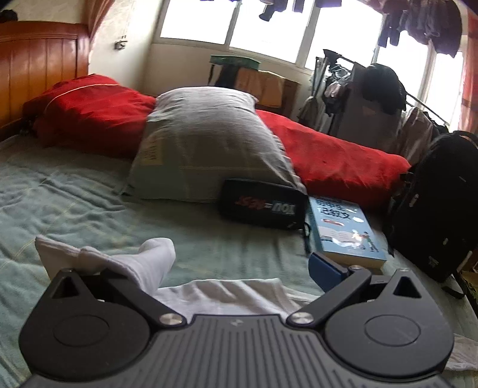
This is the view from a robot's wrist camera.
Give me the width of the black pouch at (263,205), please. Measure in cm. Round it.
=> 10 cm.
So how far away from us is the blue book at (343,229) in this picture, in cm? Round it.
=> 52 cm.
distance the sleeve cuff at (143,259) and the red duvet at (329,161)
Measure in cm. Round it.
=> 76 cm.
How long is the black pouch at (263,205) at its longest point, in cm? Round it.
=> 20 cm.
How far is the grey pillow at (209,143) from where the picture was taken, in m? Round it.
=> 0.52 m.
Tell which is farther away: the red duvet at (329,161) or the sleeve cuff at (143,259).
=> The red duvet.
